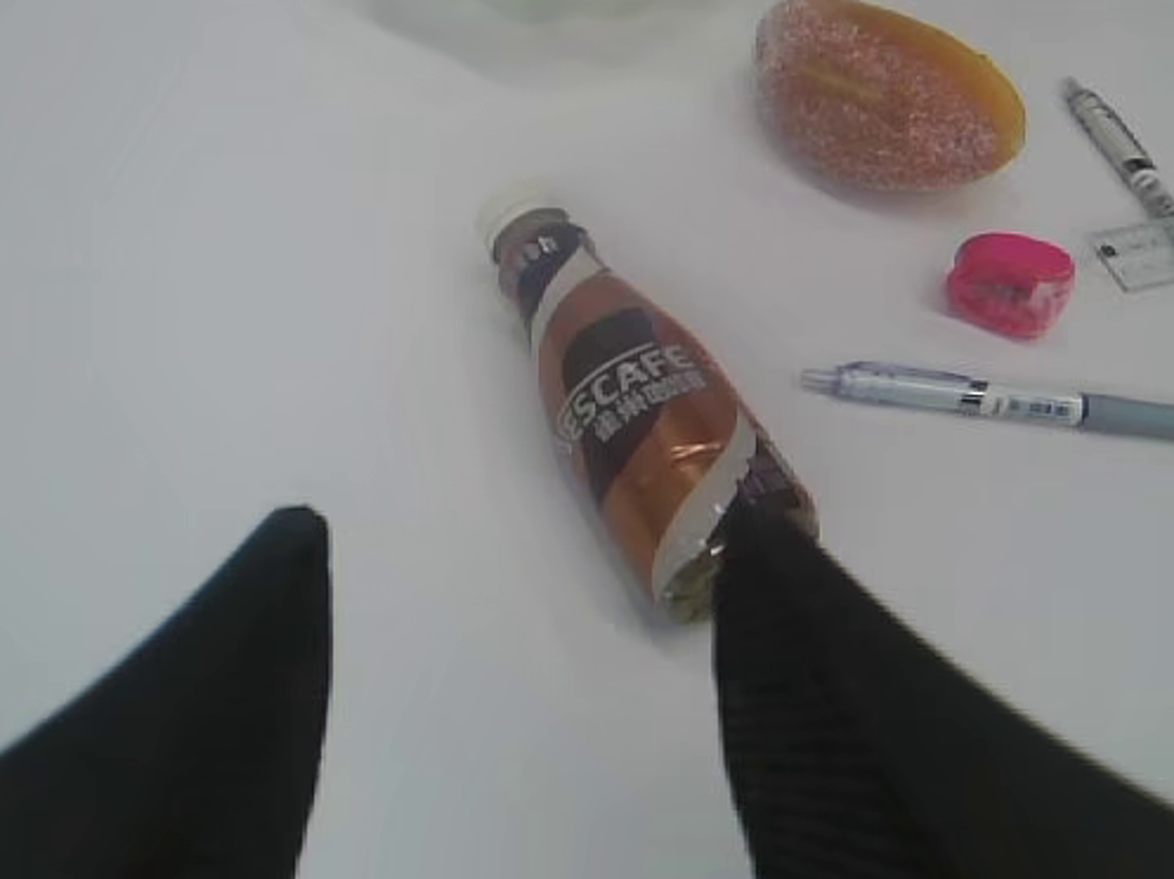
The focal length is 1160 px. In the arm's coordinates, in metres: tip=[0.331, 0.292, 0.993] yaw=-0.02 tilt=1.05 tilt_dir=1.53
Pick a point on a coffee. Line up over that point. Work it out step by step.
Coffee: pixel (631, 414)
Going straight down, the gripper lands: below the picture
Gap right in the picture ≈ 0.042 m
Gap up in the picture ≈ 0.138 m
Picture right, in the arm's axes = (cos(yaw), sin(yaw)) = (cos(-0.02), sin(-0.02)) = (1.000, -0.020)
Picture up, in the arm's axes = (-sin(yaw), cos(yaw)) = (0.020, 1.000)
Move = gap right · picture right + gap up · picture up = 0.042 · (1.000, -0.020) + 0.138 · (0.020, 1.000) = (0.045, 0.137) m
New position = tip + move = (0.331, 0.292) + (0.045, 0.137) = (0.376, 0.429) m
Distance to move = √(0.045² + 0.137²) = 0.144 m
Lined up before the move (within 0.02 m)? 0.144 ≥ 0.02, so no
